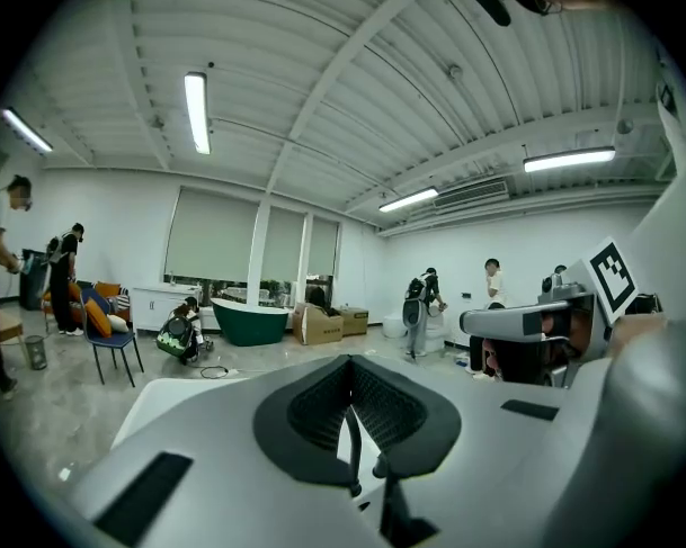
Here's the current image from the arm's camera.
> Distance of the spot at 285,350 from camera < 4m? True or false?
true
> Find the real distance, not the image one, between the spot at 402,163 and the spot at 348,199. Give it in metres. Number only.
1.51
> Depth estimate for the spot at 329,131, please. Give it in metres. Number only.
1.65
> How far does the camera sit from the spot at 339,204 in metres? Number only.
3.53
